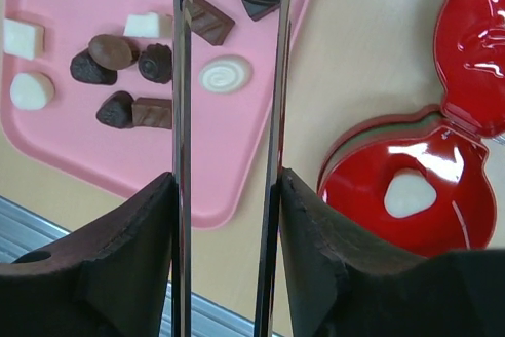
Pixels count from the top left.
[request] If the items were numbered upward starting from the bottom of the picture, which of the red decorated lid at pixel (501, 38) or the dark chocolate at pixel (115, 112) gets the larger number?
[reply] the red decorated lid
[request] The arm nudges the dark chocolate at pixel (115, 112) directly toward the red decorated lid at pixel (501, 38). In which image direction does the dark chocolate at pixel (115, 112) move, left or right?
[reply] right
[request] If the left side of the image is trimmed away right up to the gripper, is the red decorated lid at pixel (501, 38) removed?
[reply] no
[request] If someone wants the gripper to touch the dark chocolate at pixel (115, 112), which way, right or left, should they move it in the camera's view?
[reply] left
